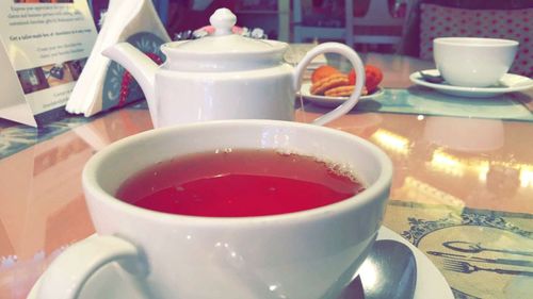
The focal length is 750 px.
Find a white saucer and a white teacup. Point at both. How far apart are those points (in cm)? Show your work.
White saucer: pixel (332, 99), depth: about 77.7 cm
White teacup: pixel (473, 60), depth: about 84.1 cm
Difference in the image plane: about 17.1 cm
Depth difference = 84.1 - 77.7 = 6.4 cm
Distance = sqrt(difference in the image plane^2 + depth difference^2) = sqrt(17.1^2 + 6.4^2) = 18.3 cm
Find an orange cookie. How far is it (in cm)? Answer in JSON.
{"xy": [343, 92], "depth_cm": 79.3}
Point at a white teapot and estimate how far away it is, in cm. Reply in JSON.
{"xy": [226, 77], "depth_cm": 56.5}
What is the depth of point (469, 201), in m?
0.556
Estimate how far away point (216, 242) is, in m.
0.387
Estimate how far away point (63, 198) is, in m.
0.561
